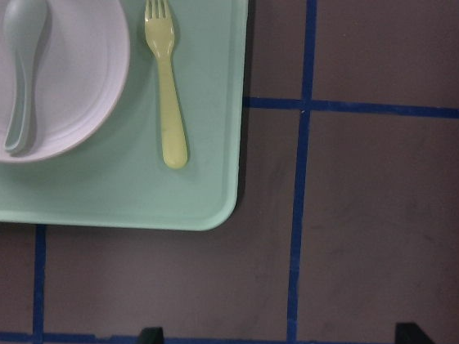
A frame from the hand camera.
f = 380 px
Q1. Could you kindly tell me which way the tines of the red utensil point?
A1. The utensil with tines is yellow rather than red, and its tines point towards the top of the photo.

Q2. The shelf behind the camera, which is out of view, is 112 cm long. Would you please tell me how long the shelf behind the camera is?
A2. The shelf behind the camera is 112 cm long.

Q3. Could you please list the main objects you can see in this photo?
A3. There is a tray holding a plate, a spoon and a fork.

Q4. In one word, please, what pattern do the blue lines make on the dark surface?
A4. Grid

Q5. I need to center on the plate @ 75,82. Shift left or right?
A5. left

